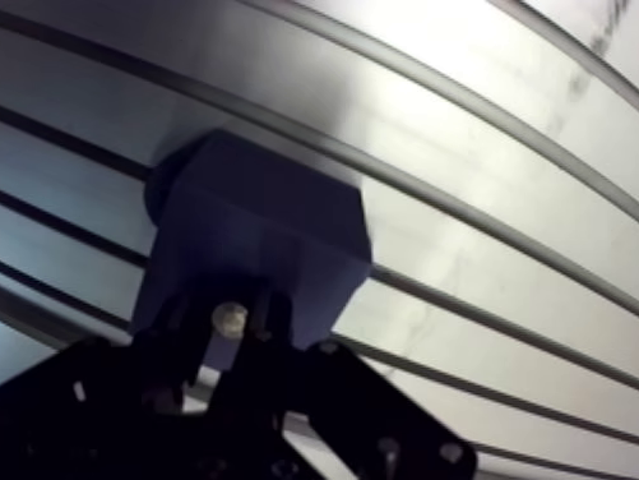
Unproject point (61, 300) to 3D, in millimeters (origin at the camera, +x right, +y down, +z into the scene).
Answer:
(-160, 37, 272)

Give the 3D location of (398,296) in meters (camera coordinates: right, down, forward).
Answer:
(0.043, 0.031, 0.261)

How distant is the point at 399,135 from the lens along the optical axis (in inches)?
8.68

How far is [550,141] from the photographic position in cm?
22.3

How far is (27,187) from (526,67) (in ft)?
0.865

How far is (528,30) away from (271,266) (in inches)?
6.12

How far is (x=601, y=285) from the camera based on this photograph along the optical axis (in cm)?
26.1

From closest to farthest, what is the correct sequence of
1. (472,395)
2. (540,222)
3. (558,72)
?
1. (558,72)
2. (540,222)
3. (472,395)

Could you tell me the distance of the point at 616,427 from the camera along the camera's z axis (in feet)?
1.037

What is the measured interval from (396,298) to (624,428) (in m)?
0.244

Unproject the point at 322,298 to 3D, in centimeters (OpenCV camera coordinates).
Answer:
(0.1, 2.1, 18.0)

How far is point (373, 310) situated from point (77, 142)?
0.601ft

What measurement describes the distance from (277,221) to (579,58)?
167 mm

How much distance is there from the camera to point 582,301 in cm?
26.1

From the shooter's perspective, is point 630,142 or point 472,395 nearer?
point 630,142

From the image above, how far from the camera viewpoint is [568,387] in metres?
0.294

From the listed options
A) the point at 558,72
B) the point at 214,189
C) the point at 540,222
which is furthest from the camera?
the point at 540,222

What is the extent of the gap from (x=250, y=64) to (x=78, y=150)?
10.2cm

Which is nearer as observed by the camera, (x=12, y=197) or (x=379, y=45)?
(x=379, y=45)

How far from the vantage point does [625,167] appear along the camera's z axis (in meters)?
0.221

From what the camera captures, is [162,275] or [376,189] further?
[376,189]

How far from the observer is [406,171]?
0.749 feet

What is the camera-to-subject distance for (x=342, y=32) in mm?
204
